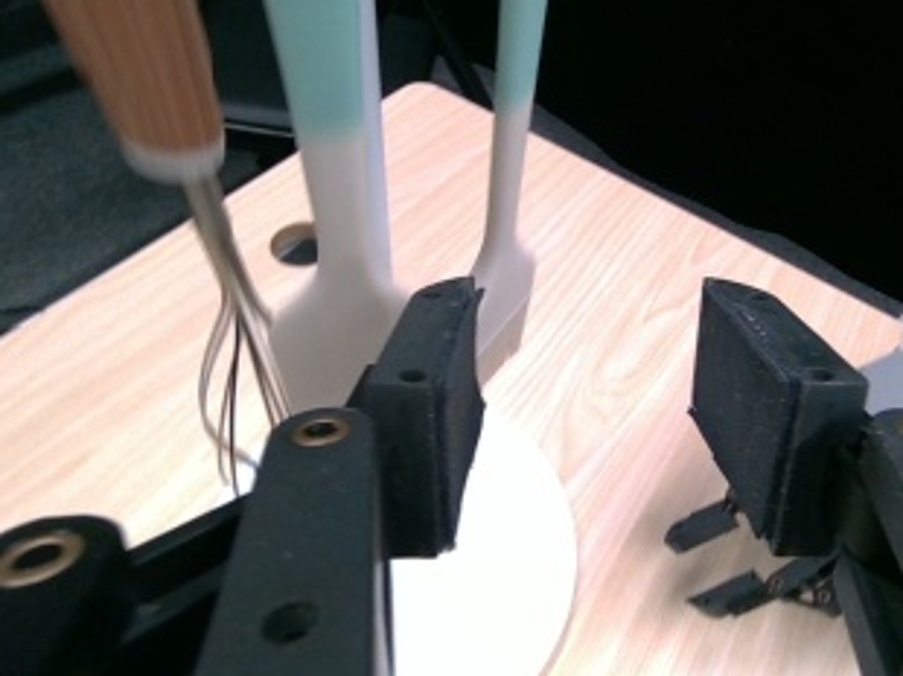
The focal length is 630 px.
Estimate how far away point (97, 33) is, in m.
0.10
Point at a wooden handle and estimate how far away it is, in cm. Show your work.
Position in the image: (129, 24)
Edges: (91, 88), (209, 54)
Size in pixels = √((209 − 91)² + (88 − 54)²) = 123 px
Actual size ≈ 2.0 cm
Distance from the camera = focal length × actual size / size in pixels = 630 × 2.0 / 123 = 10.2 cm
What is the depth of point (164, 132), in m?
0.11
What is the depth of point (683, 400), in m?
0.46
